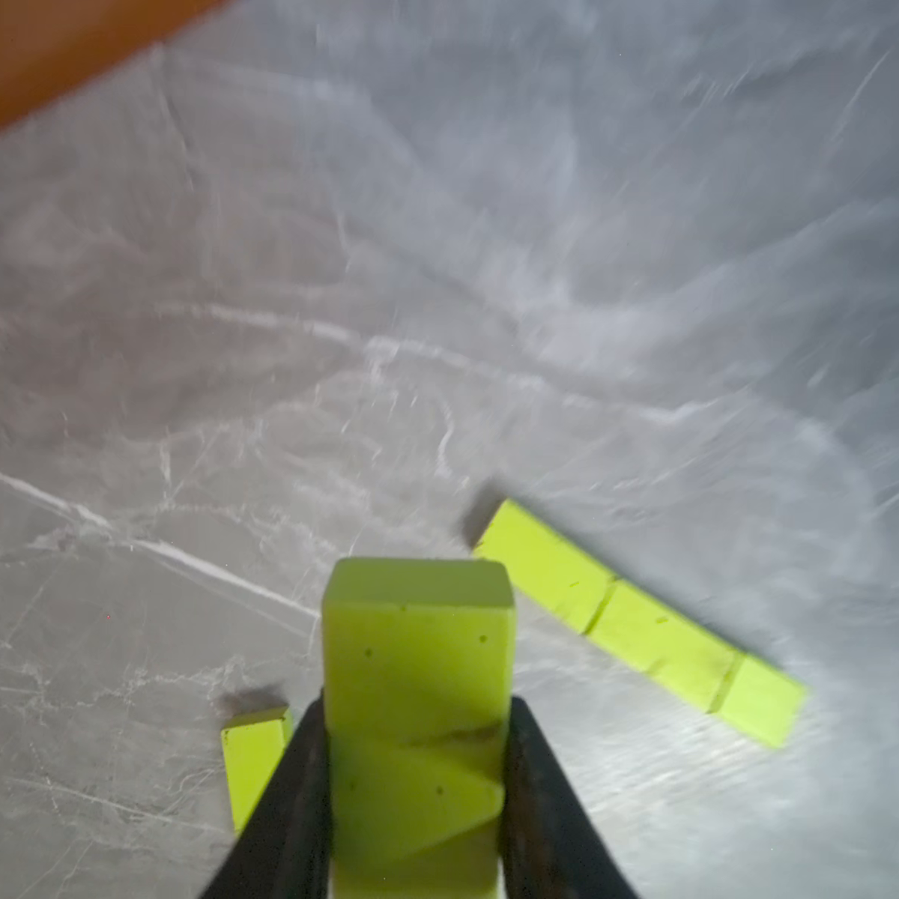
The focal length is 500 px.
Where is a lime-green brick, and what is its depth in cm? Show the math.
Location: (762, 700)
Edges: (745, 733), (777, 671)
Size in the image = √((777 - 745)² + (733 - 671)²) = 70 px
Physical size ≈ 2.9 cm
Distance from the camera = focal length · physical size / size in the image = 500 · 2.9 / 70 = 20.7 cm
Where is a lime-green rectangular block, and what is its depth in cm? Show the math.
Location: (417, 625)
Edges: (327, 727), (507, 731)
Size in the image = √((507 - 327)² + (731 - 727)²) = 180 px
Physical size ≈ 3.0 cm
Distance from the camera = focal length · physical size / size in the image = 500 · 3.0 / 180 = 8.3 cm
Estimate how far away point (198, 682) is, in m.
0.252
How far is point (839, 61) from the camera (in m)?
0.252
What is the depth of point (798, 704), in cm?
21.8
